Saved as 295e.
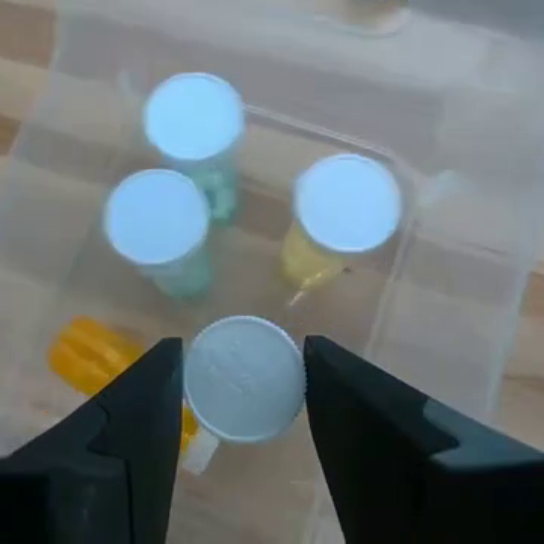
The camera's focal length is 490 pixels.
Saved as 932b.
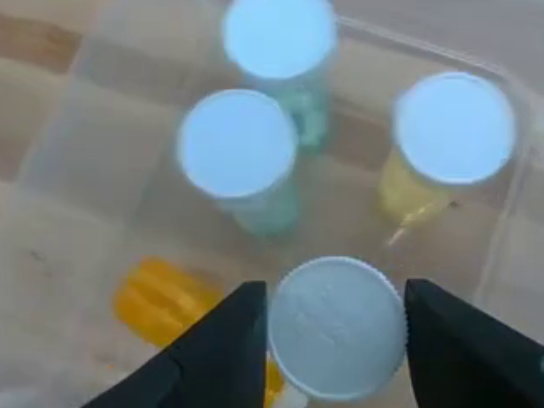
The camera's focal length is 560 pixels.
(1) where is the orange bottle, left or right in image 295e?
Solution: left
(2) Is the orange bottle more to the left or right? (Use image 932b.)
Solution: left
